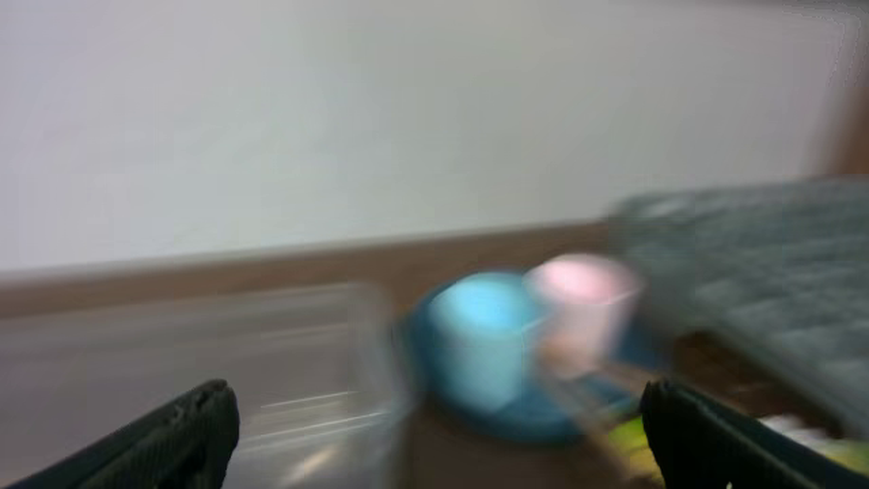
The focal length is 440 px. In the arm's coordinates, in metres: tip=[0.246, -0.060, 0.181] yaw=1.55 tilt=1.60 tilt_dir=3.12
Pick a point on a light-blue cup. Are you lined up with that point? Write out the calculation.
Light-blue cup: at (486, 313)
Going straight down, the gripper lands: below the picture
Offset right in the picture ≈ 0.047 m
Offset up in the picture ≈ 0.232 m
Picture right, in the arm's axes = (cos(yaw), sin(yaw)) = (cos(1.55), sin(1.55)) = (0.021, 1.000)
Picture up, in the arm's axes = (-sin(yaw), cos(yaw)) = (-1.000, 0.021)
Move = offset right * picture right + offset up * picture up = 0.047 * (0.021, 1.000) + 0.232 * (-1.000, 0.021) = (-0.231, 0.052) m
New position = tip + move = (0.246, -0.060) + (-0.231, 0.052) = (0.015, -0.008) m
Distance to move = sqrt((-0.231)^2 + 0.052^2) = 0.237 m
Lined up (within 0.02 m)? 0.237 >= 0.02, so no
